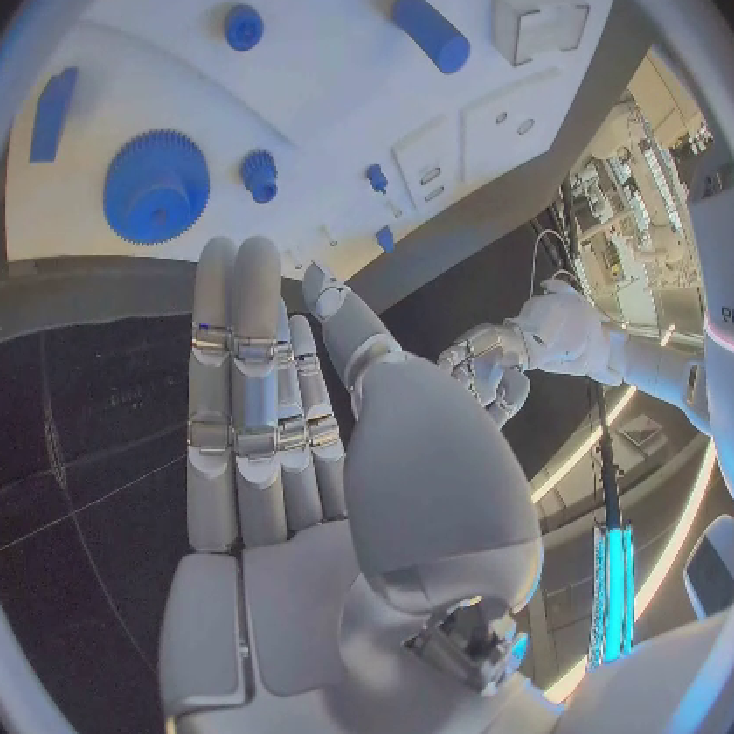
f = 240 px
Question: Depth-wise, which is further back, the spot at pixel x=479, y=221 or the small blue pinion at pixel x=259, y=173?
Answer: The spot at pixel x=479, y=221.

Question: So how far away from us is the spot at pixel x=161, y=362 in this picture (centimetres)?
Answer: 56.3 centimetres.

